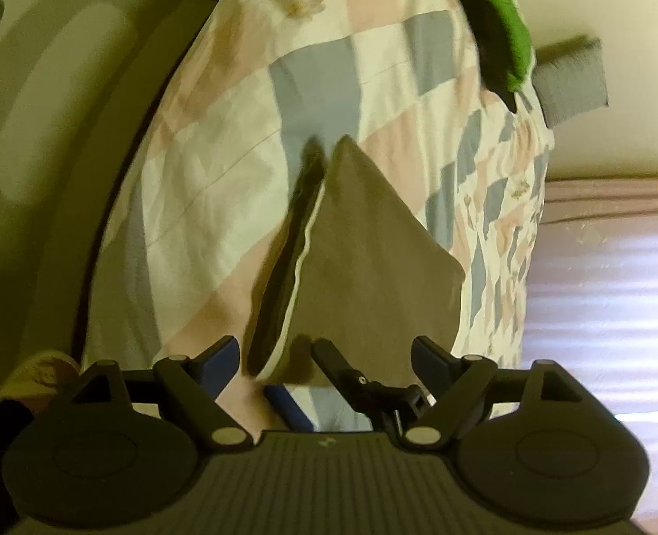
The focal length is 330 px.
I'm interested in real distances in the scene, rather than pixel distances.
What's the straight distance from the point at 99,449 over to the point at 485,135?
The vector from the point at 99,449 to the point at 485,135 has a length of 77.5 cm.

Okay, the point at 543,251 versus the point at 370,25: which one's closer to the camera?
Of the point at 543,251 and the point at 370,25, the shallower in depth is the point at 370,25.

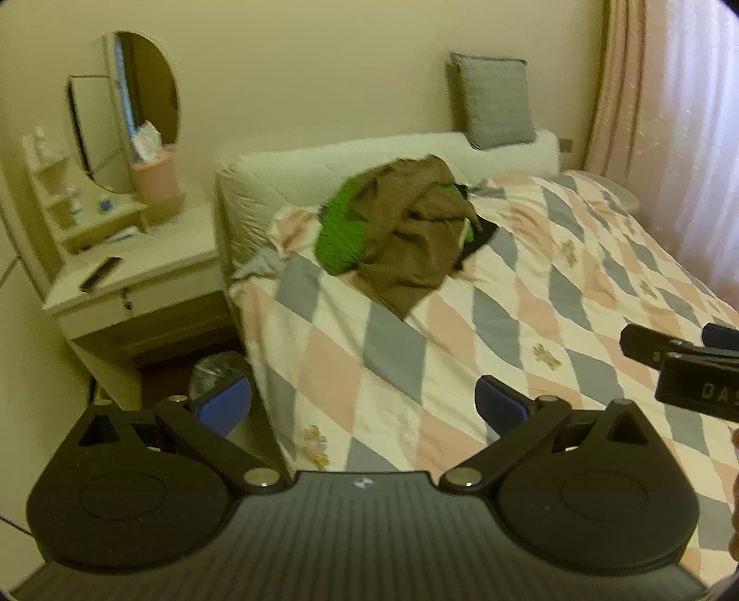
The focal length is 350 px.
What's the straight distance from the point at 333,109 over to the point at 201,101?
The vector from the point at 333,109 to the point at 201,101 has a length of 45.5 cm.

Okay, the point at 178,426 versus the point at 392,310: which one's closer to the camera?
Of the point at 178,426 and the point at 392,310, the shallower in depth is the point at 178,426.

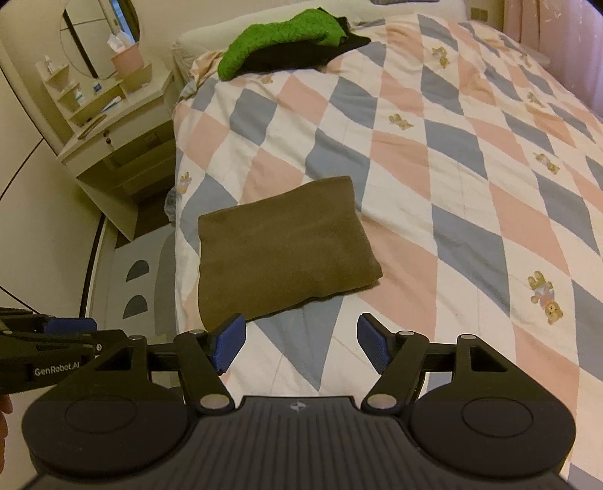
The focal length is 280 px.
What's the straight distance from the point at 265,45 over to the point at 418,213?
The vector from the point at 265,45 to the point at 418,213 has a length of 64.8 cm.

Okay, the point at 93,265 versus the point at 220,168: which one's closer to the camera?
Of the point at 93,265 and the point at 220,168, the shallower in depth is the point at 220,168.

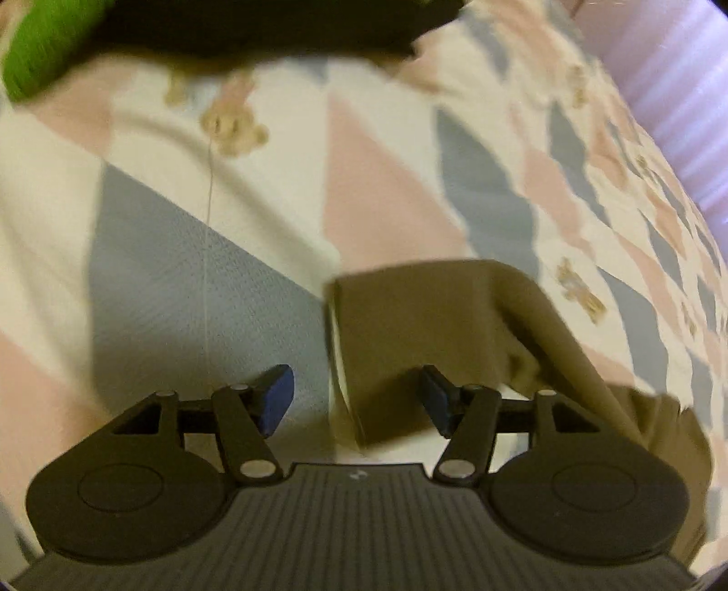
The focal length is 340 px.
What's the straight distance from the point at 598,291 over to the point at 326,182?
The vector from the point at 598,291 to the point at 326,182 has a length of 29.4 cm.

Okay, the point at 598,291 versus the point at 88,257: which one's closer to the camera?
Of the point at 598,291 and the point at 88,257, the shallower in depth is the point at 88,257.

